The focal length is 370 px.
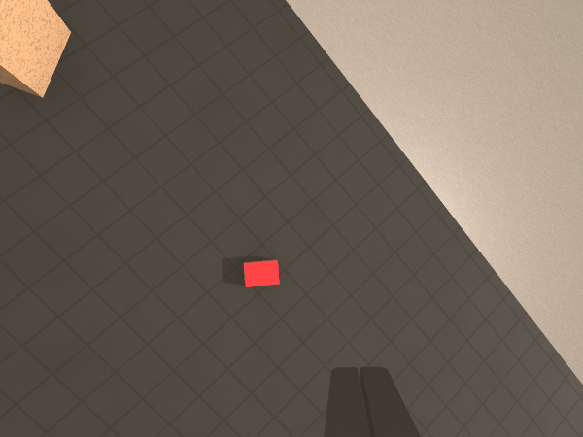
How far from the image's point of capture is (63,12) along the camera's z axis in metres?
0.353

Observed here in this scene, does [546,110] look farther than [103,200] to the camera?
Yes

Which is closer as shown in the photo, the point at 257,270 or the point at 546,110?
the point at 257,270

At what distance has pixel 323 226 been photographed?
1.260 ft

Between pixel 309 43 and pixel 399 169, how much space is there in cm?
16.6

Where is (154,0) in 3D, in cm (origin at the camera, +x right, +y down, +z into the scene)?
(-12.8, -20.6, 36.7)

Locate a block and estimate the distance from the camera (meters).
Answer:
(260, 273), 0.356 meters

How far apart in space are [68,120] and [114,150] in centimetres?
4.4

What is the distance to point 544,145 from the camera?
4.993ft

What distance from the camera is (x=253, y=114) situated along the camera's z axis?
378mm

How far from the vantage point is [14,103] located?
34.3 cm

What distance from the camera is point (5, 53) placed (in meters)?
0.284

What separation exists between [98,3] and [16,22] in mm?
97

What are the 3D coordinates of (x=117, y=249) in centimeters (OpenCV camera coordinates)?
(-15.5, 2.8, 35.0)

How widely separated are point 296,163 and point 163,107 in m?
0.136

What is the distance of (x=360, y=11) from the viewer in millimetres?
1400

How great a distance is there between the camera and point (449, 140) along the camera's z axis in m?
1.439
